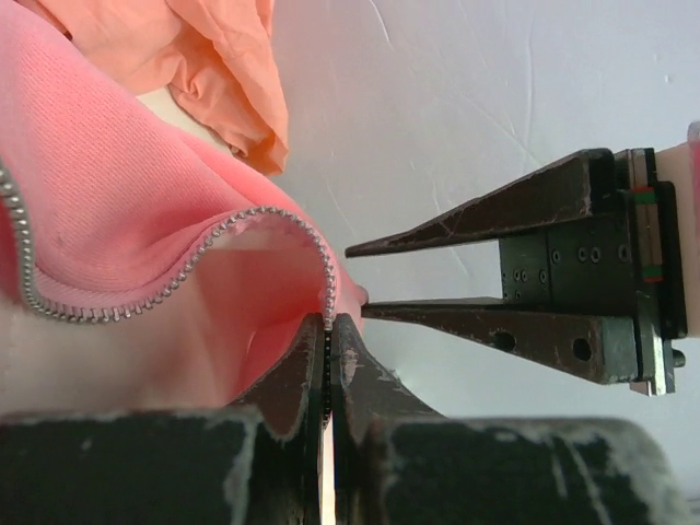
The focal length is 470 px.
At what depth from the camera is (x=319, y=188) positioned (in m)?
0.526

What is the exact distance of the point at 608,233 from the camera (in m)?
0.156

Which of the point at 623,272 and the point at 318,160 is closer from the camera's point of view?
the point at 623,272

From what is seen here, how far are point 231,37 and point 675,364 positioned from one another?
34.0 centimetres

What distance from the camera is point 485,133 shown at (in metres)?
0.470

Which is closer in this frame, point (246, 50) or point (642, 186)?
point (642, 186)

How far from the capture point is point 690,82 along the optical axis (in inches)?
16.48

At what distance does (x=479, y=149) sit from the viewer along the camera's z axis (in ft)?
1.563

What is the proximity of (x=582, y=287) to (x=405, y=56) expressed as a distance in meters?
0.358

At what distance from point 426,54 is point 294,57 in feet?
0.432

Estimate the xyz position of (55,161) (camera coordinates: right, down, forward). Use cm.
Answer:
(-8.0, -2.7, 12.4)

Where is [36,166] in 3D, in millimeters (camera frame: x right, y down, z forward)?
(-82, -25, 121)

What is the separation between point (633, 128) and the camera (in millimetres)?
441

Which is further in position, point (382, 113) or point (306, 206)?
point (306, 206)

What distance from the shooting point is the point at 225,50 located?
355 mm

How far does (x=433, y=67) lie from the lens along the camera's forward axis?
457mm

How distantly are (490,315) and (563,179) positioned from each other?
5.8 cm
